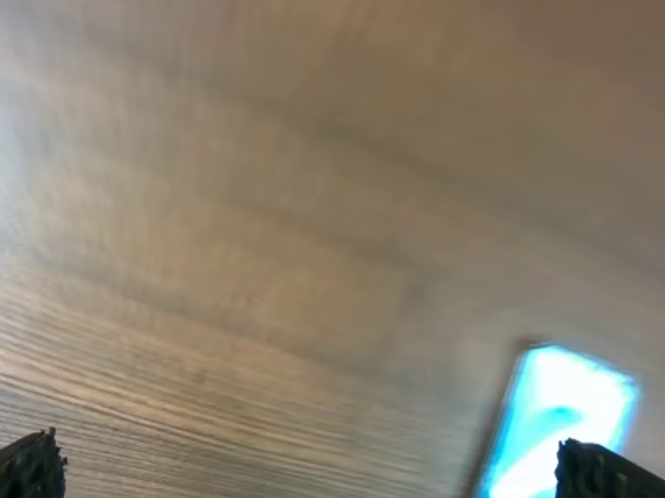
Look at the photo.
**Question:** what's the forward distance to the phone @ 541,452 from the fingertips along the gripper's pointing direction
A. 140 millimetres
B. 257 millimetres
C. 76 millimetres
D. 474 millimetres
**Answer:** A

**Question:** How far across, left or right, is the phone @ 541,452 from the jaws?
A. right by 117 millimetres
B. left by 117 millimetres
**Answer:** A

